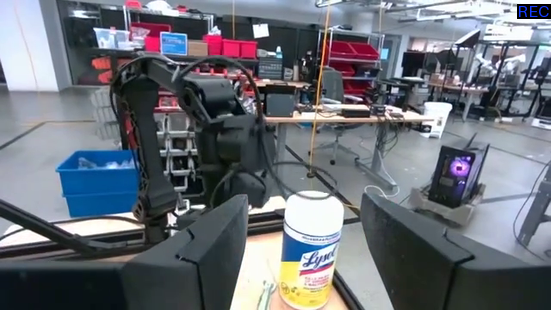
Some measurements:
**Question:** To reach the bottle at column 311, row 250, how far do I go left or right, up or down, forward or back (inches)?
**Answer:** right by 2 in / down by 10 in / forward by 12 in

